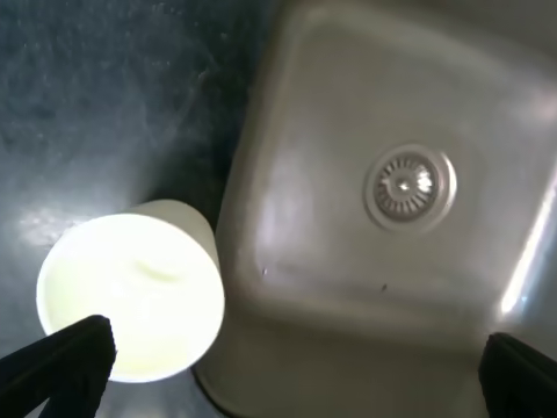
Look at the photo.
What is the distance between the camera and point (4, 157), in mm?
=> 221
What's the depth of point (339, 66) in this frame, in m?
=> 0.404
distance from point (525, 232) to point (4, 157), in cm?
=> 53.3
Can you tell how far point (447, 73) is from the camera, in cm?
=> 42.1
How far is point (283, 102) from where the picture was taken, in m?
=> 0.405
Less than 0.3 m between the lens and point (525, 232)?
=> no
